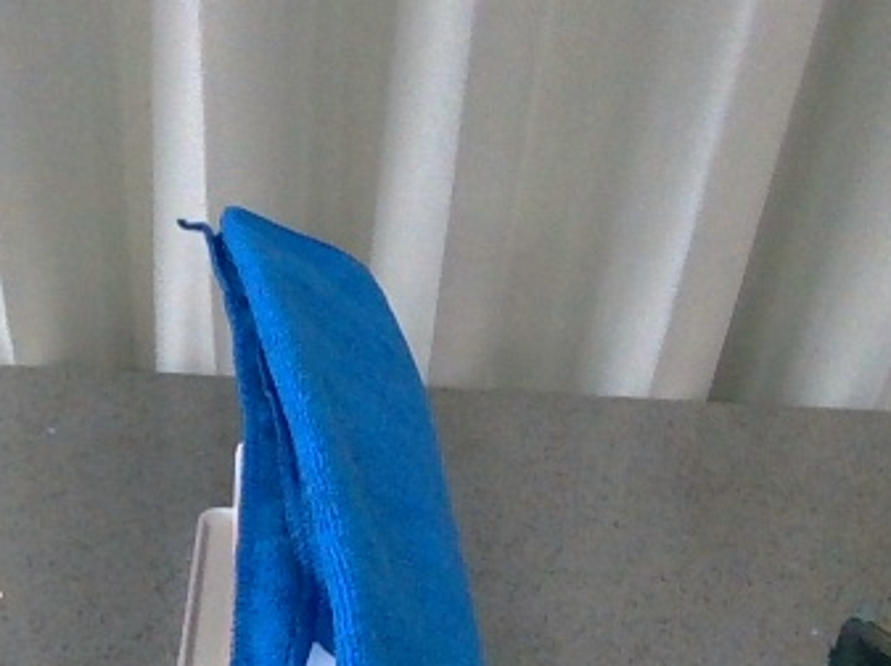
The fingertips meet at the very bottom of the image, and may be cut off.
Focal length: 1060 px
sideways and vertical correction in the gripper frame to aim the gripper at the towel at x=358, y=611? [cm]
right by 1.0 centimetres; down by 11.6 centimetres

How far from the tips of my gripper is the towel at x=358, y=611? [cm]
18.9 centimetres

